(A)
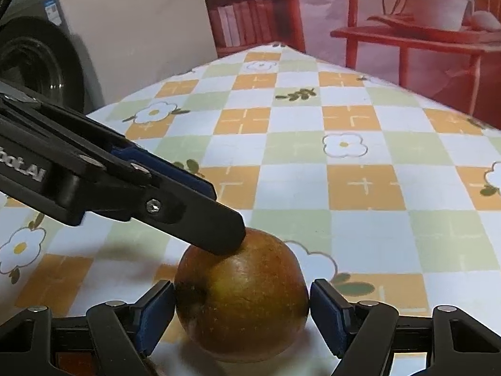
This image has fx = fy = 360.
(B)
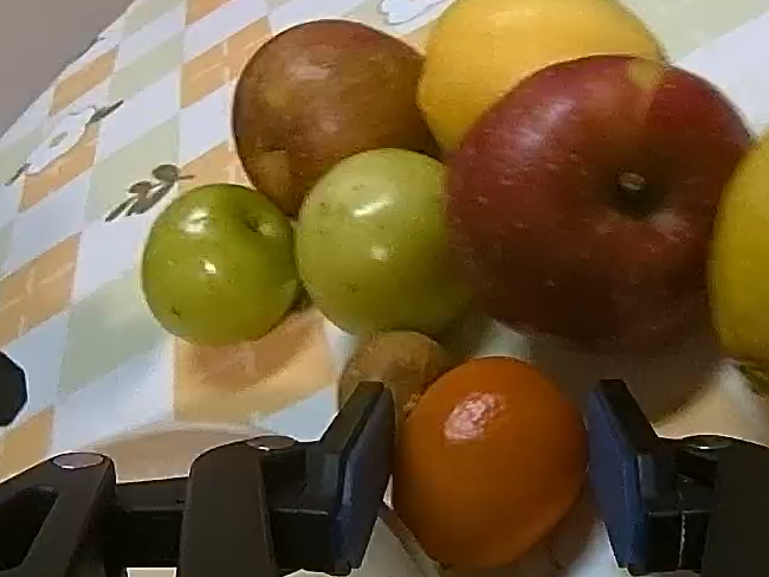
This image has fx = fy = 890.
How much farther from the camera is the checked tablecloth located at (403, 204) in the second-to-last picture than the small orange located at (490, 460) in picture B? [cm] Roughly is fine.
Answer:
10 cm
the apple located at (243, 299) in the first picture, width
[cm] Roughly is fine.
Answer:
5 cm
